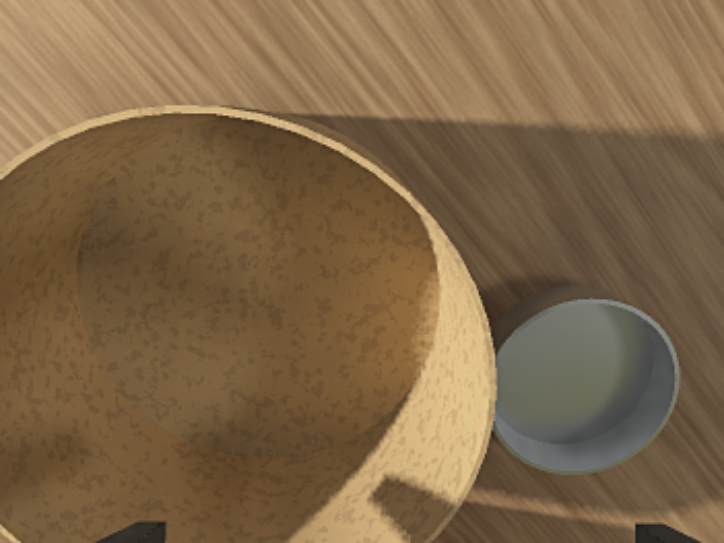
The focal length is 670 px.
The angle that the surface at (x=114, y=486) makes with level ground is 86 deg.
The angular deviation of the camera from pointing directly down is 17 deg.
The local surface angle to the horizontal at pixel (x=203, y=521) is 86 deg.
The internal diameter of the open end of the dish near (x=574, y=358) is 5.4 centimeters.
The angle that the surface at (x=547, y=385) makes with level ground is 0 deg.
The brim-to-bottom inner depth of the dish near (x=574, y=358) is 1.4 centimeters.
